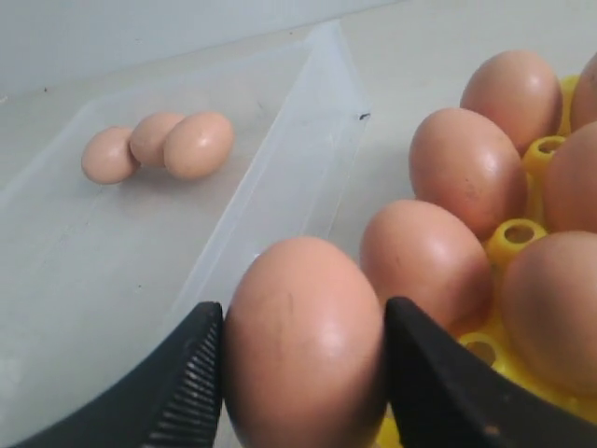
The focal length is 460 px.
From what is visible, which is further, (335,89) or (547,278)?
(335,89)

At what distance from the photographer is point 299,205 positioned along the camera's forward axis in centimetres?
25.9

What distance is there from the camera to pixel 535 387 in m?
0.130

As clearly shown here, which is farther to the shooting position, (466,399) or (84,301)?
(84,301)

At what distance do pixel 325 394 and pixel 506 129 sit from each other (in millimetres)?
152

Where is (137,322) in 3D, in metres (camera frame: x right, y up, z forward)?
(-0.095, -0.069, 0.277)

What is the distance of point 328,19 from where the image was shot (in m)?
0.490

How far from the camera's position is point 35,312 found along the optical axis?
0.324 meters

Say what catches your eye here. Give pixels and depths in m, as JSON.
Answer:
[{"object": "raised peg", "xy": [518, 238], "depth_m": 0.164}]

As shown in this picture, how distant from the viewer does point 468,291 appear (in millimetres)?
148

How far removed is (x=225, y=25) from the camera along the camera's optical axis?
1.767 feet

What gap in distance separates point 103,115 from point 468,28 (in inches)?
12.57

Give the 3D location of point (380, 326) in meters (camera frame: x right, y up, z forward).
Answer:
(0.019, -0.027, 0.106)

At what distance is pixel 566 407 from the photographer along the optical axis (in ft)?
0.412

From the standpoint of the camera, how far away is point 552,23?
0.327m

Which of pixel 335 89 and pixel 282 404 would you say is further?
pixel 335 89

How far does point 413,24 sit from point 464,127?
26.3 cm

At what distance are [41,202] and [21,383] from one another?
0.153 meters
